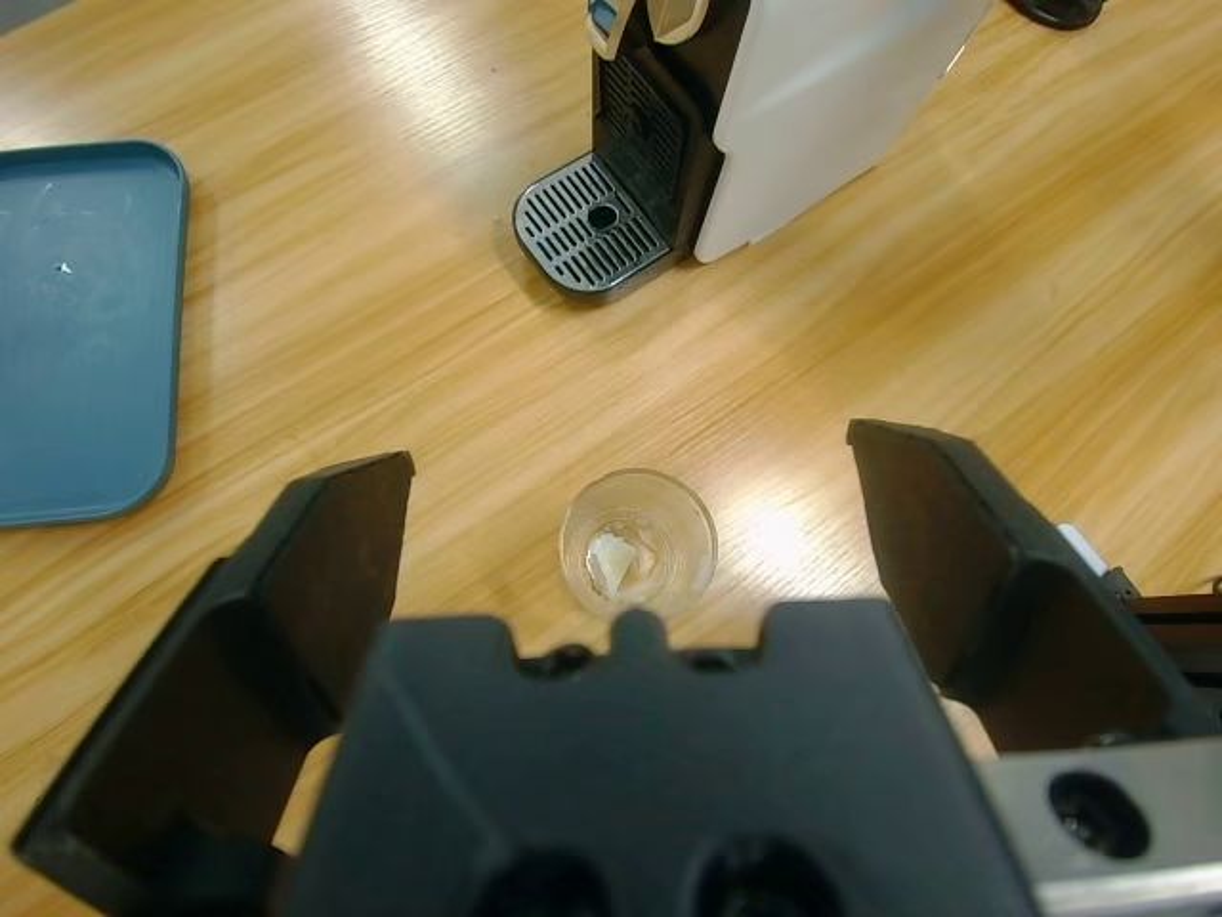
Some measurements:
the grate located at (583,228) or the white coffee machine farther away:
The grate
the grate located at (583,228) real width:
2.9 inches
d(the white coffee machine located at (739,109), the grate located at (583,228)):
4.9 inches
